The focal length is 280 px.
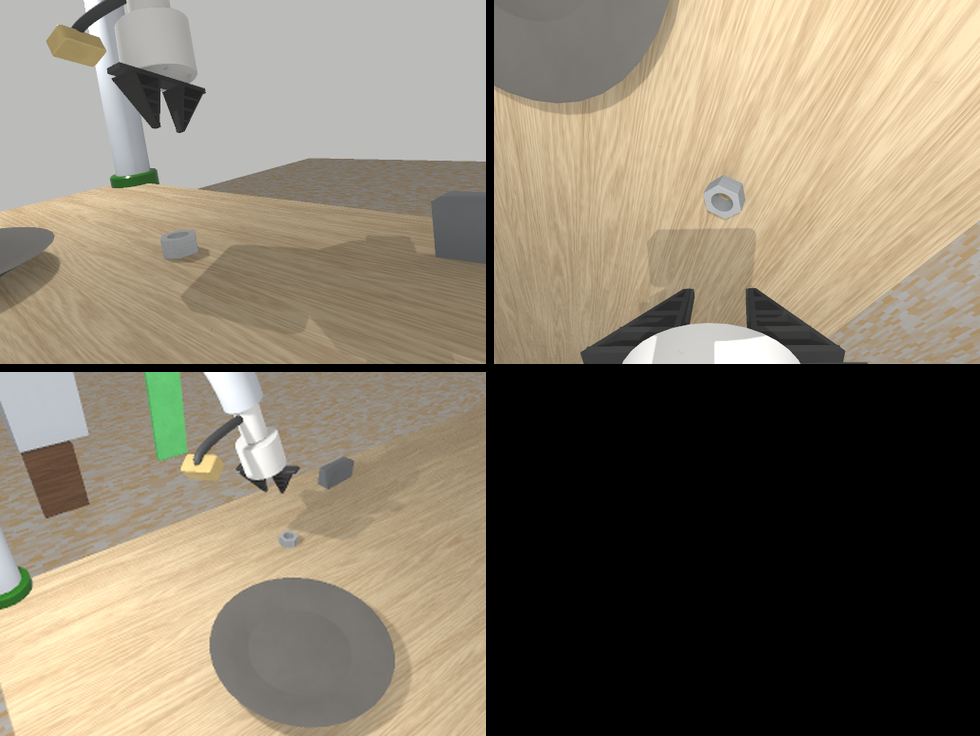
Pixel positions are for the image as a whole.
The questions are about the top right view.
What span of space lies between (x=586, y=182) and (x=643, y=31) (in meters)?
0.188

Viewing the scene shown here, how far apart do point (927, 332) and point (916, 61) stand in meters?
1.888

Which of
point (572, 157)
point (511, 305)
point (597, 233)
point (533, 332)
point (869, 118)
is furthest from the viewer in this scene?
point (533, 332)

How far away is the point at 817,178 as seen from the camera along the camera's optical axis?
9.13 inches

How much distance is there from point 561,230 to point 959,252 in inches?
58.58

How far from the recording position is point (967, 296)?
1.346 metres

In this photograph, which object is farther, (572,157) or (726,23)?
(572,157)

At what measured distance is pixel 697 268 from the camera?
1.107 ft

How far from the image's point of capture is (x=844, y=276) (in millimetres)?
284

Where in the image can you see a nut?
(722, 203)

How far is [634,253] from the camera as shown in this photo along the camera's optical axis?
0.354m

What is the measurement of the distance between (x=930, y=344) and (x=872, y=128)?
1961 millimetres

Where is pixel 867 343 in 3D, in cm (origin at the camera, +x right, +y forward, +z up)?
(79.5, 173.5, -98.5)

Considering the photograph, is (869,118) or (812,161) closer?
(869,118)

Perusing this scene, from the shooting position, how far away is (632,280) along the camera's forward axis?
0.389 m

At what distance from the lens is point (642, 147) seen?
0.260 meters

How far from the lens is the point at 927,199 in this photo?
0.715ft

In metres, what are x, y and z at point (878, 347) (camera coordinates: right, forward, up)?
(0.866, 1.730, -1.009)
